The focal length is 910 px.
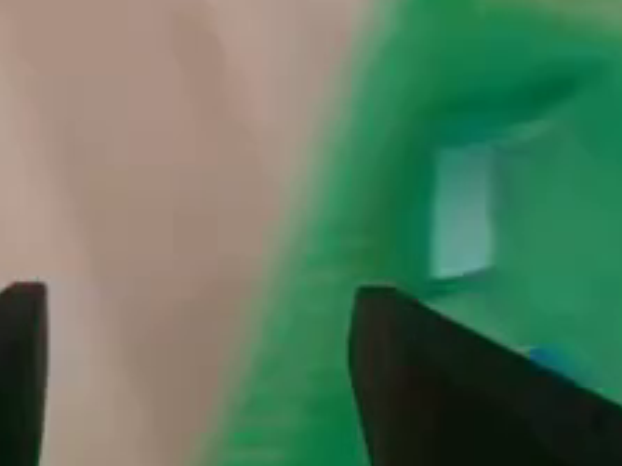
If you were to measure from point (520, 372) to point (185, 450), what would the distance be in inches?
5.53

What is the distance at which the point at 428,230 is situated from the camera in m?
0.220

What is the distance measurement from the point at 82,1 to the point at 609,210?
0.141 metres

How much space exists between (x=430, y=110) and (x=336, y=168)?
0.205 ft

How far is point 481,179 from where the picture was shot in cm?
22.3

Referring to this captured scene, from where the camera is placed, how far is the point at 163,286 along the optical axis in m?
0.221

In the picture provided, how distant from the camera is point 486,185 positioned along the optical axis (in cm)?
22.3

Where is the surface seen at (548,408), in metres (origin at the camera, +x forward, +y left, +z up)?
(0.079, -0.019, -0.014)

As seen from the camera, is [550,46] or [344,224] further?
[550,46]

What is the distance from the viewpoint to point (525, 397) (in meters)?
0.081

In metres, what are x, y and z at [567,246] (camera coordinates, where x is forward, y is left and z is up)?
(0.223, -0.057, -0.003)

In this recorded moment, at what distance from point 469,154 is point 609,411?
148 millimetres

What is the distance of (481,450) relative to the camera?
0.264 ft

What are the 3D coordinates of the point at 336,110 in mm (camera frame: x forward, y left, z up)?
(230, -5, 31)

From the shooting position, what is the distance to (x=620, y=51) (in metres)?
0.228

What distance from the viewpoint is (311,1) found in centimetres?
23.6

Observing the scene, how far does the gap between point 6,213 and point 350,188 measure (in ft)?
0.323

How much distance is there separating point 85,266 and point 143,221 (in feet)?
0.061

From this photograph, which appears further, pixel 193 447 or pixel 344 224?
pixel 193 447

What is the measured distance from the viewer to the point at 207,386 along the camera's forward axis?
0.216 m
